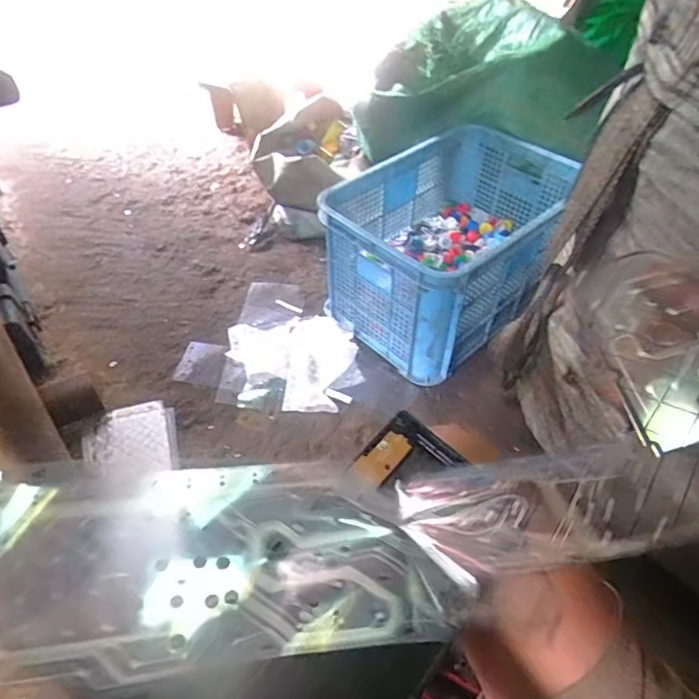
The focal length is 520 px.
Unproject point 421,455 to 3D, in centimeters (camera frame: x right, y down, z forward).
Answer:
(6.4, 9.4, 46.3)

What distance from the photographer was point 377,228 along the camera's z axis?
119.1cm

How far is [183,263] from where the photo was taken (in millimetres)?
1349

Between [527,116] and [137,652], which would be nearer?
[137,652]

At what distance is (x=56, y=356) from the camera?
1.114 m

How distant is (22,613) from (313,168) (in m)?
1.212

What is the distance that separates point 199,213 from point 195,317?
1.437ft

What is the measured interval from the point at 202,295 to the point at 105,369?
28.8 cm

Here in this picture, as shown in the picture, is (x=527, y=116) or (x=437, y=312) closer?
(x=437, y=312)

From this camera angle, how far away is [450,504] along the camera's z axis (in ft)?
0.965

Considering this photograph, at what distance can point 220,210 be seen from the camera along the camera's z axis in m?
1.516

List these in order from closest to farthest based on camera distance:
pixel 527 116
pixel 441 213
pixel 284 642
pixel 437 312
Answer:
pixel 284 642, pixel 437 312, pixel 527 116, pixel 441 213

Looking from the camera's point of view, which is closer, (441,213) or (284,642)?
(284,642)

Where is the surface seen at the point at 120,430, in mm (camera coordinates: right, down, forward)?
(-436, 154, 993)

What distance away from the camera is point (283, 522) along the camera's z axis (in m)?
0.296

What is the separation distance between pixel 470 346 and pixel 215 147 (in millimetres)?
1134

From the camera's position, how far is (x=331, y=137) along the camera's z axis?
4.986 ft

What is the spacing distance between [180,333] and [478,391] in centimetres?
65.9

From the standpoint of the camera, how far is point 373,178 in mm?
1117

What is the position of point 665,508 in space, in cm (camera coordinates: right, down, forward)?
(15.2, 7.7, 25.1)

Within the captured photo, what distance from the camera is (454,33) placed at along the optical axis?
1.209 meters

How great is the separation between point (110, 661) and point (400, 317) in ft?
2.669

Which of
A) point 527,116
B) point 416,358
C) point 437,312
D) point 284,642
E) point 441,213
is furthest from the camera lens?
point 441,213
